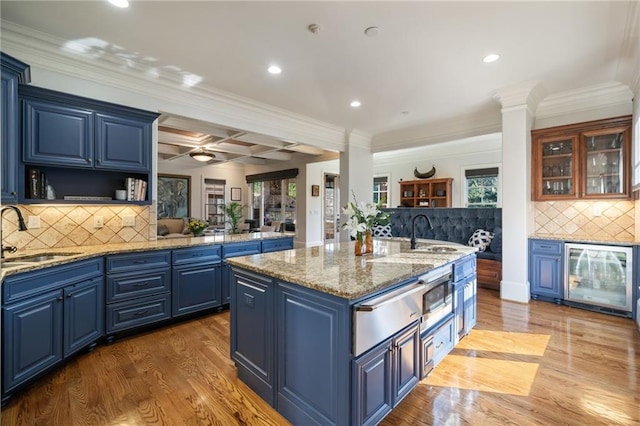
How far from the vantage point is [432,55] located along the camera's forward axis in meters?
2.92

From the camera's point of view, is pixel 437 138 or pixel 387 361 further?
pixel 437 138

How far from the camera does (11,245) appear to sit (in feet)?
8.34

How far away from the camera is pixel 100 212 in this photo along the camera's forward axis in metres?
3.07

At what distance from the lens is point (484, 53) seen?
289 cm

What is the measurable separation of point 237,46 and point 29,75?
1.71 m

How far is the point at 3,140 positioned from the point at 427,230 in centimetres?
593

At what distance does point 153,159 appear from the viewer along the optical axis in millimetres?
3311

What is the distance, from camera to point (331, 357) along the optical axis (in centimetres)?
149

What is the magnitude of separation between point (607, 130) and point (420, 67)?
260 cm

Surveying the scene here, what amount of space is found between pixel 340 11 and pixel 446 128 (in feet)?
11.2

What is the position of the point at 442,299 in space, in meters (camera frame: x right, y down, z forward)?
(0.93, 0.66, 2.22)

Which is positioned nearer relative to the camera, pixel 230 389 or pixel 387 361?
pixel 387 361

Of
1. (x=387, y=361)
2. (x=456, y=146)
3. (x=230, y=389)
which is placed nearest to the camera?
(x=387, y=361)

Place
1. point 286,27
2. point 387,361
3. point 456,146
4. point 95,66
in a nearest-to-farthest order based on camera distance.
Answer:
point 387,361
point 286,27
point 95,66
point 456,146

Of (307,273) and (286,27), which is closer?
(307,273)

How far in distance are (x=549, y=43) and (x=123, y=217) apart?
462 centimetres

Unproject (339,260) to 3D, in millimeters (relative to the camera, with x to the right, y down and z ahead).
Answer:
(147, 358, 2207)

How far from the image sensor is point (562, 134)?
154 inches

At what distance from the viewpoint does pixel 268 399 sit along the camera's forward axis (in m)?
1.89

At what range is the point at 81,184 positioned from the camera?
9.92 feet

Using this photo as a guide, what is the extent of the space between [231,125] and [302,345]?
3352 mm

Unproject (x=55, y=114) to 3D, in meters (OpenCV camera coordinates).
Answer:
(-2.37, -0.88, 2.62)
